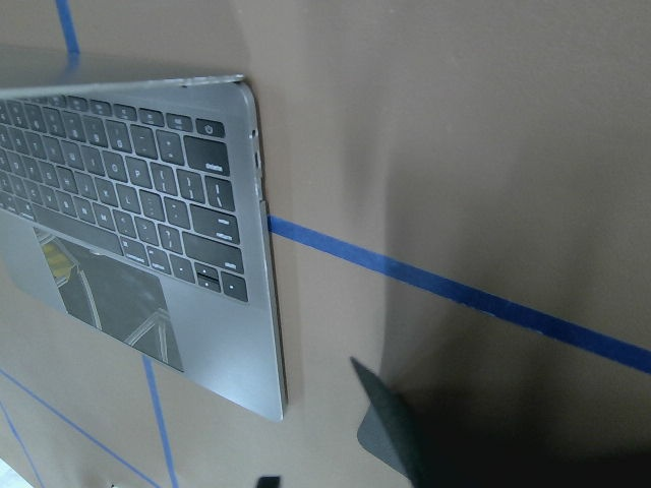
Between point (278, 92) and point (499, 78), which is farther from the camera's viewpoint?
point (278, 92)

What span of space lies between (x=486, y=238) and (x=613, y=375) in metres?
0.070

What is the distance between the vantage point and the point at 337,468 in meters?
0.305

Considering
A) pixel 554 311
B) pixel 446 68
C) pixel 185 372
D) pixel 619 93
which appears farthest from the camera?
pixel 185 372

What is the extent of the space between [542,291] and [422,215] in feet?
0.172

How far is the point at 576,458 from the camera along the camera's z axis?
0.201 m

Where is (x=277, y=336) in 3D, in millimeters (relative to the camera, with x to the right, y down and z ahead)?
(-27, 52, 262)

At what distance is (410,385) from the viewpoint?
234 millimetres

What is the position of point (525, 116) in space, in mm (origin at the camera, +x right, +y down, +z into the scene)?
(64, -40, 150)

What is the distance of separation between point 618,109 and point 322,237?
0.410 ft

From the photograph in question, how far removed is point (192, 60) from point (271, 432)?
0.246 m

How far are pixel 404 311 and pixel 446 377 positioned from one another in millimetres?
38

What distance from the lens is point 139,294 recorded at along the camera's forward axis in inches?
12.37

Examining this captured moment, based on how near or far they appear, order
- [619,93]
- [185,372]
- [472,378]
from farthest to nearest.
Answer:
1. [185,372]
2. [472,378]
3. [619,93]

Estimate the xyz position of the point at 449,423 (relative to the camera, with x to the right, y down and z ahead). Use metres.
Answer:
(0.061, 0.090, 0.232)

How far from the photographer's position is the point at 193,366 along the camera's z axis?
0.324 metres

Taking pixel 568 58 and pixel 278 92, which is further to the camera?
pixel 278 92

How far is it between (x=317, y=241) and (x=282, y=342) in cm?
8.1

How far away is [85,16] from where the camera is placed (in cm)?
22.9

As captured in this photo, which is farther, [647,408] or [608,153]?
[647,408]

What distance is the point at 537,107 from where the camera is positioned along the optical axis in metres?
0.147

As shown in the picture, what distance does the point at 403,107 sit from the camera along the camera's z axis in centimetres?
16.9

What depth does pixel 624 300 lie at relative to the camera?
16.1 centimetres
